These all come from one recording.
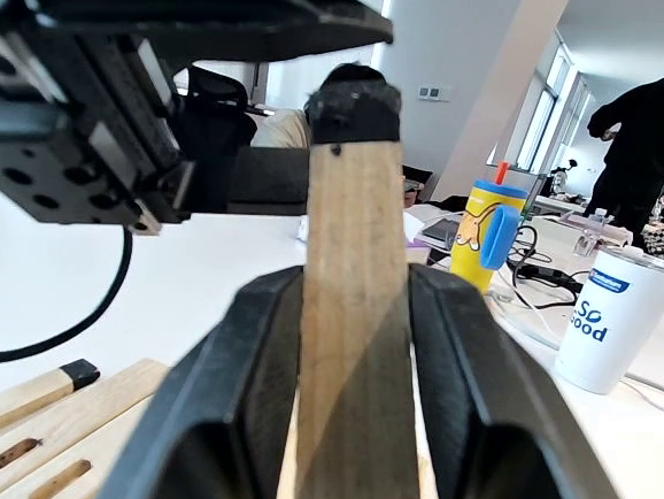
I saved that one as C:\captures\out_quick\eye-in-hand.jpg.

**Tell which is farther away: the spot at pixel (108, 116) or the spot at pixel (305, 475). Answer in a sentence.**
The spot at pixel (108, 116) lies farther out.

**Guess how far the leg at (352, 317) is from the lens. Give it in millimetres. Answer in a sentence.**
That's 91 millimetres.

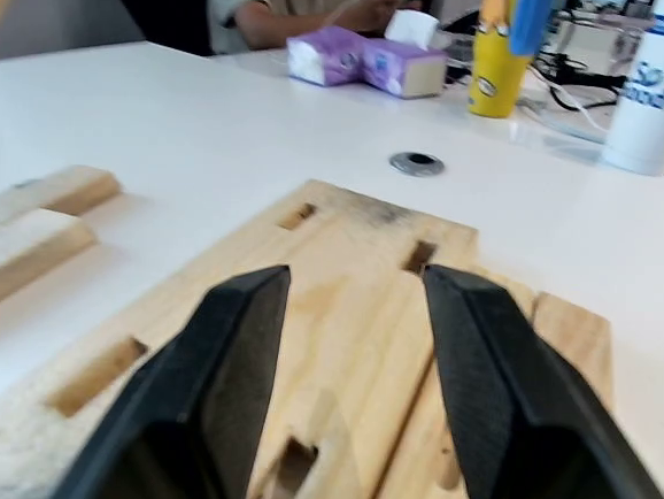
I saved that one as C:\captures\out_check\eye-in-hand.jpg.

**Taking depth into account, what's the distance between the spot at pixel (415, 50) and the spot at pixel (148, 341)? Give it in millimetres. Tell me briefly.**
Close to 589 millimetres.

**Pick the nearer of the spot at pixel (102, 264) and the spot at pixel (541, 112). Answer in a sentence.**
That's the spot at pixel (102, 264).

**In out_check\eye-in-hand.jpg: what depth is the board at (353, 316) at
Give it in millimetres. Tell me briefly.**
About 163 millimetres.

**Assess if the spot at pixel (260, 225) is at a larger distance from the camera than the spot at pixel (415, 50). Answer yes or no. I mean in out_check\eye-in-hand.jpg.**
No

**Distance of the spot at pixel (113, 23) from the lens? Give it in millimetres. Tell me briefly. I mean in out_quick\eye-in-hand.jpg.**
84 millimetres from the camera.

